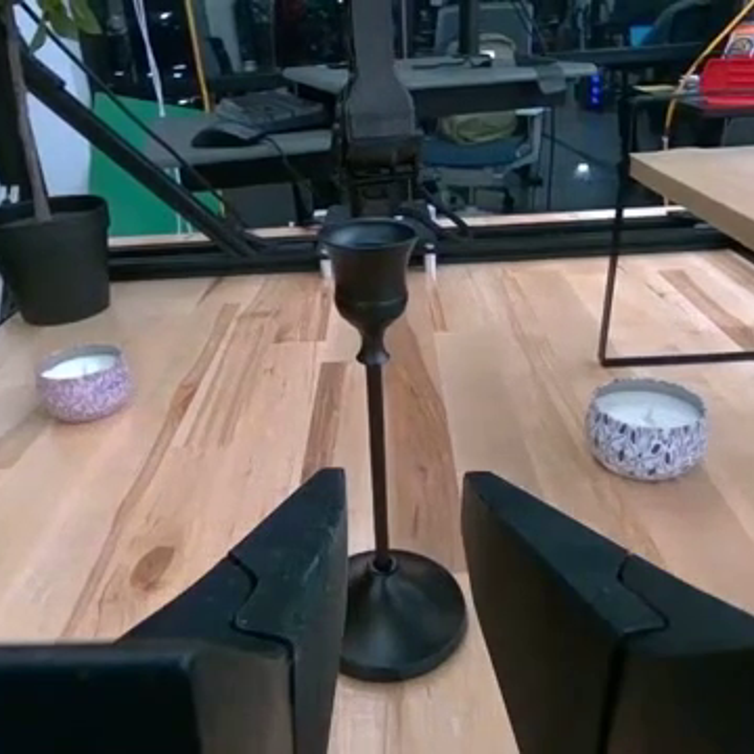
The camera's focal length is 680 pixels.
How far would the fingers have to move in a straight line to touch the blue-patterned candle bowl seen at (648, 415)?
30.1 cm
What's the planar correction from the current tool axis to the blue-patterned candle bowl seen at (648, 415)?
15.0 cm right, 9.3 cm down
